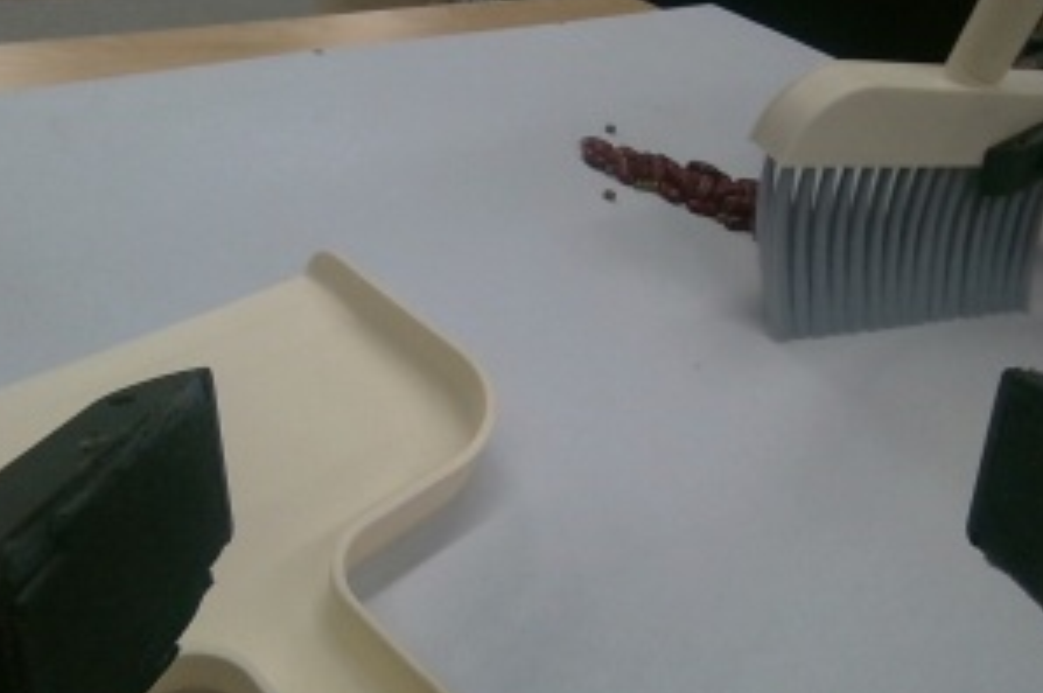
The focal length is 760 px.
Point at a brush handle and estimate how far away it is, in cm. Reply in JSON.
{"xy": [1006, 33], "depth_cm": 25.6}
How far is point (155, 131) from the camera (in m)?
0.319
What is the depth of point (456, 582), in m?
0.184
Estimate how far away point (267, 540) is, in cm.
18.0
